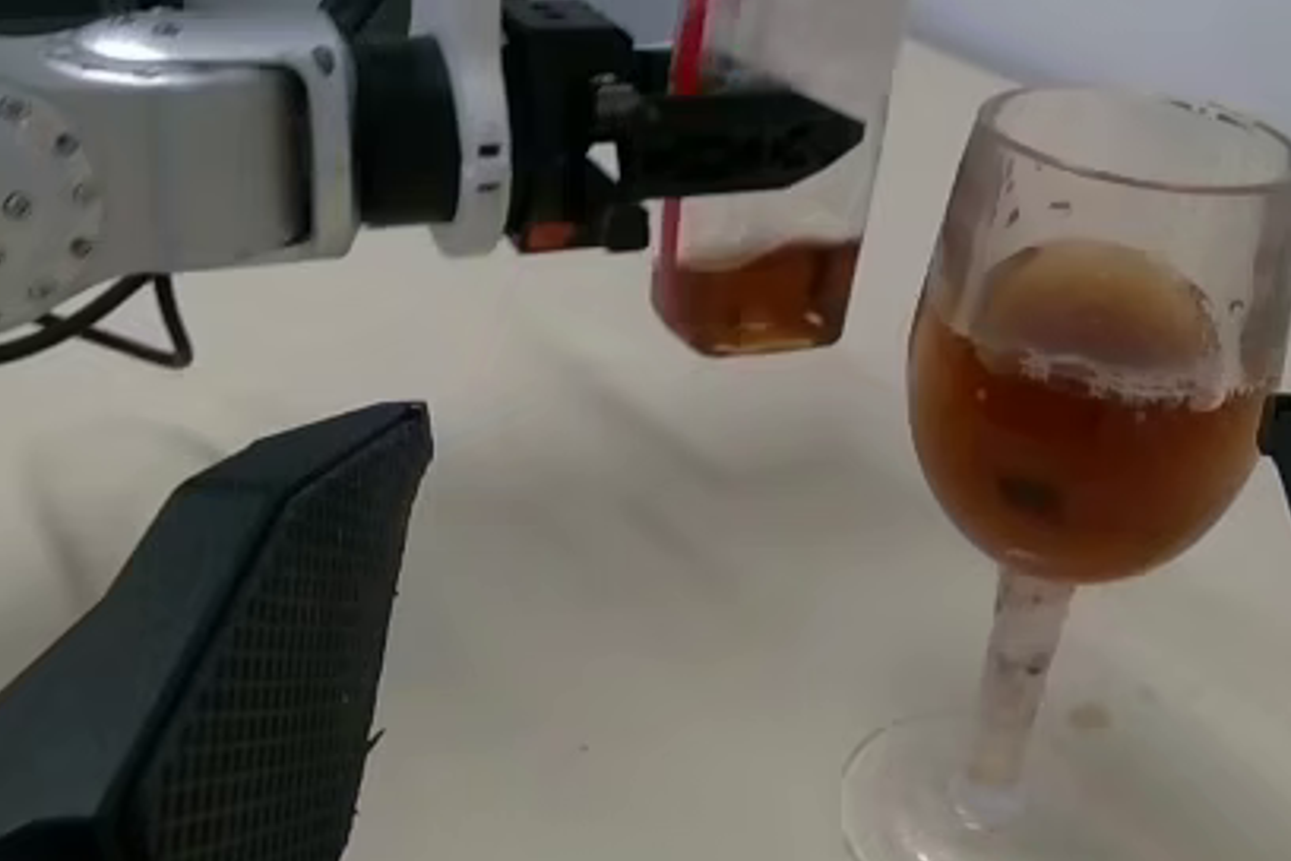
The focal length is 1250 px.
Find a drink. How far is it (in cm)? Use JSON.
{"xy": [1080, 425], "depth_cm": 21.8}
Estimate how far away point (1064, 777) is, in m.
0.320
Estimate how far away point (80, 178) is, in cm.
25.9
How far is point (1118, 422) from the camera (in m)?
0.217
